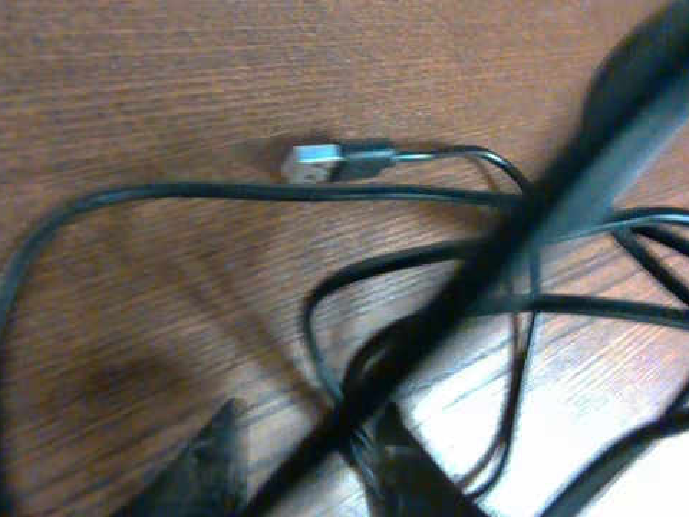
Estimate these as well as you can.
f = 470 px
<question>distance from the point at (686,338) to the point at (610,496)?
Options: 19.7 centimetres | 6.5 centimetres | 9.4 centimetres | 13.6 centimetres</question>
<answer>9.4 centimetres</answer>
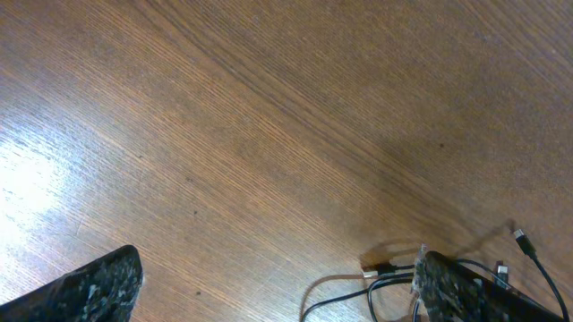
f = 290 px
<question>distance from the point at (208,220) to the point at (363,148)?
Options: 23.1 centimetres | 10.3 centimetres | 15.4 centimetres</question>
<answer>15.4 centimetres</answer>
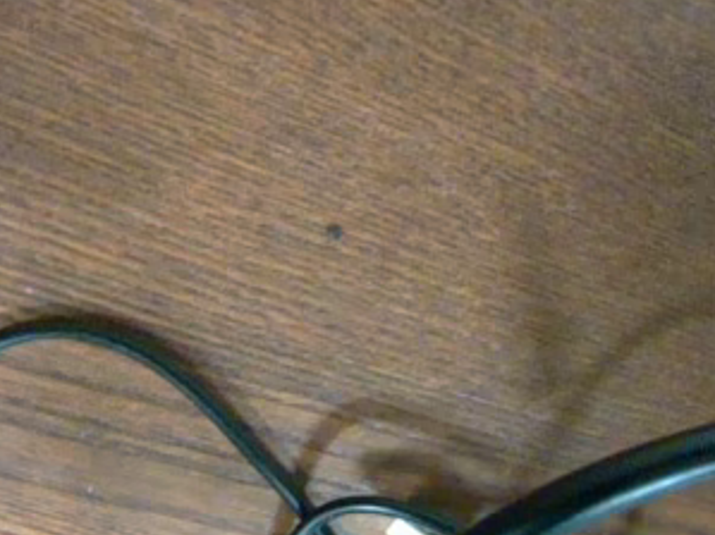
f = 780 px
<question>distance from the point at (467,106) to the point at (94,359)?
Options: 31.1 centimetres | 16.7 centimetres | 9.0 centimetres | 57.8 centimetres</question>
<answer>9.0 centimetres</answer>
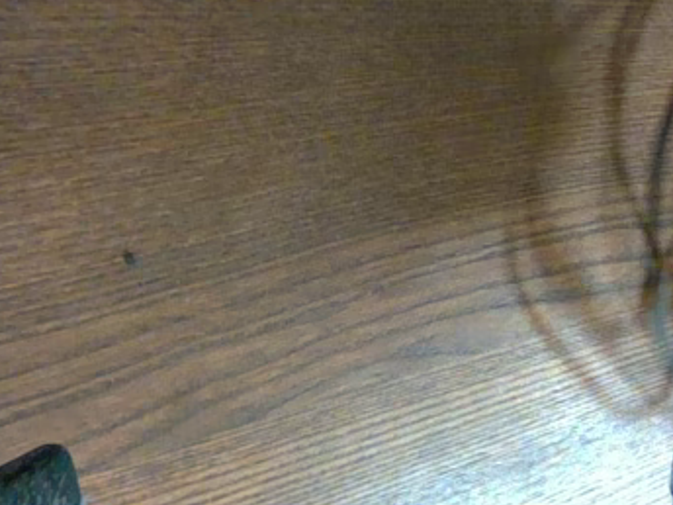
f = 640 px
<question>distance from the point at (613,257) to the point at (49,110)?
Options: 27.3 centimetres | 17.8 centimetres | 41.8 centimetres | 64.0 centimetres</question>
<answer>17.8 centimetres</answer>
